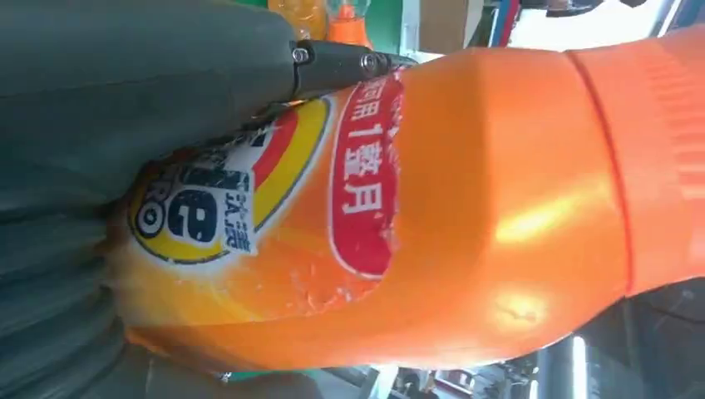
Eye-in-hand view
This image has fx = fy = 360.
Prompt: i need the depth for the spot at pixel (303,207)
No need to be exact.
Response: The spot at pixel (303,207) sits about 9cm away.

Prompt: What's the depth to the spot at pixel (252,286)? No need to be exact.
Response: It's 9cm away.

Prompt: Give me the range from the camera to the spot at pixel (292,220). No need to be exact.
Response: Roughly 9cm from the viewpoint.

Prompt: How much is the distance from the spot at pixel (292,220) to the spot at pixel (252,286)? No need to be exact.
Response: approx 2cm

